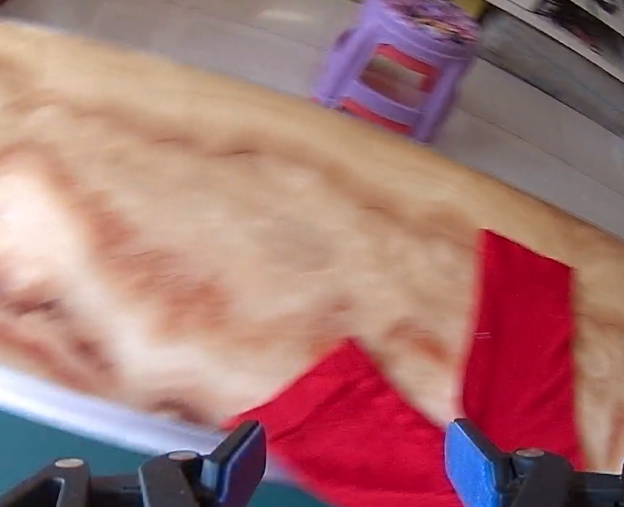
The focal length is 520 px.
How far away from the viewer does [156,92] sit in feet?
1.214

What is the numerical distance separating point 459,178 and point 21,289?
0.350 m

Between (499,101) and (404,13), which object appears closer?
(404,13)

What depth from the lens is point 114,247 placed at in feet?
0.985

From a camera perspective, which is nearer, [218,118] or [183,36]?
[218,118]

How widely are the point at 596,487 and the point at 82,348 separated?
0.259 metres

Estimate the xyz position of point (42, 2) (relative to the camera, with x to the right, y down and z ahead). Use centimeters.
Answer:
(-75.3, -70.4, 116.1)

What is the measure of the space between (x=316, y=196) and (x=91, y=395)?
0.207m

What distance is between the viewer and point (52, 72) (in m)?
0.349

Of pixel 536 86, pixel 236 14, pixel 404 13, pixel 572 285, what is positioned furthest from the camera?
pixel 536 86

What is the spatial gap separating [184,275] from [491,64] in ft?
5.400

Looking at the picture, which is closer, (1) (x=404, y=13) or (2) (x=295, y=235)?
(2) (x=295, y=235)

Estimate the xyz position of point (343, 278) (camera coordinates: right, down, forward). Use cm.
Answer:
(2.1, 1.7, 34.3)

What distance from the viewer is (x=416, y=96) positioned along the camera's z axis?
1182mm

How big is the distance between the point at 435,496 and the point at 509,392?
4.31 inches

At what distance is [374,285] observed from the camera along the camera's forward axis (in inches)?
13.71

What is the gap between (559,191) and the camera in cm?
137.4

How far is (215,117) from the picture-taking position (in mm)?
377

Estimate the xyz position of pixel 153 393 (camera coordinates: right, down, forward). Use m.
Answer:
(-0.088, 0.074, 0.264)

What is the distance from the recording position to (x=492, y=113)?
1.461m

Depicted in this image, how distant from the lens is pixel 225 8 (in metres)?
1.341

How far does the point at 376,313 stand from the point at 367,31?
917mm

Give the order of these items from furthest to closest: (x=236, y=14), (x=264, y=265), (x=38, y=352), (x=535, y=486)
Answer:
(x=236, y=14), (x=264, y=265), (x=38, y=352), (x=535, y=486)
